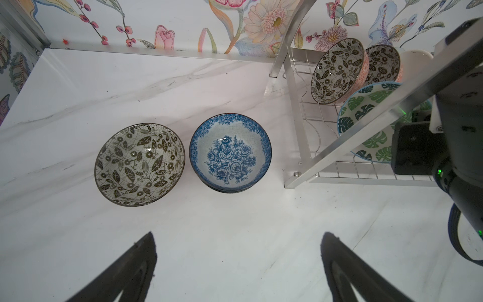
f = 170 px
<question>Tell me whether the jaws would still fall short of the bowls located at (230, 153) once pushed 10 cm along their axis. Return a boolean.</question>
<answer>true</answer>
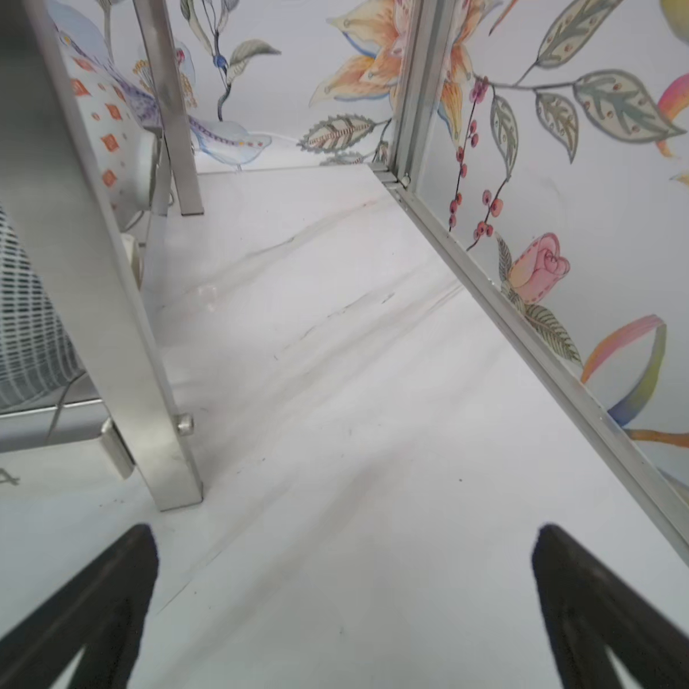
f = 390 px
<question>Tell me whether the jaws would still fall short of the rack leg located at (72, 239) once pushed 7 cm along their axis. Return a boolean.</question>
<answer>false</answer>
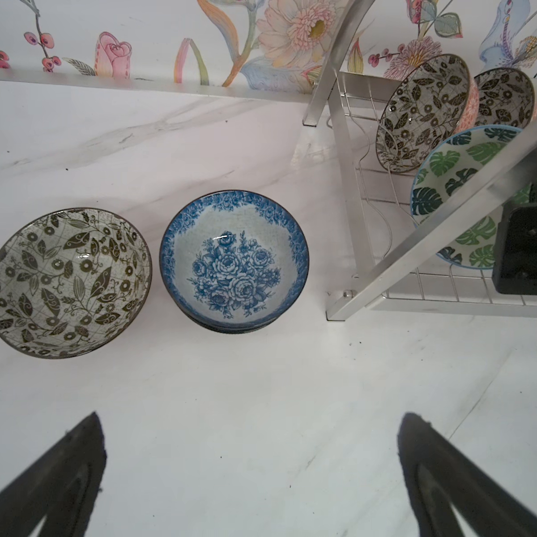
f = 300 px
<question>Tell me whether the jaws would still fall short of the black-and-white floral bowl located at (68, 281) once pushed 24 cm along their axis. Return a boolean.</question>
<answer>false</answer>
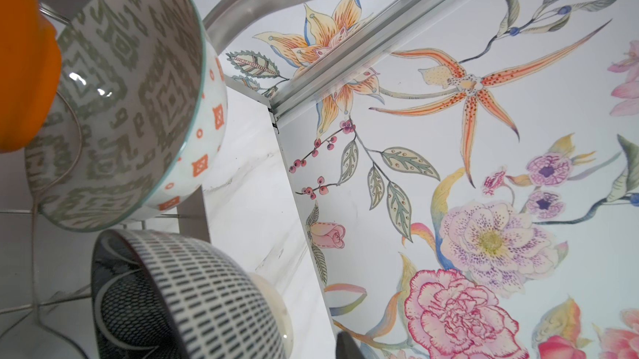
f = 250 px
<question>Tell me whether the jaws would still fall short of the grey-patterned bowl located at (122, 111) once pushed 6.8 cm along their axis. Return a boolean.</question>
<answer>true</answer>
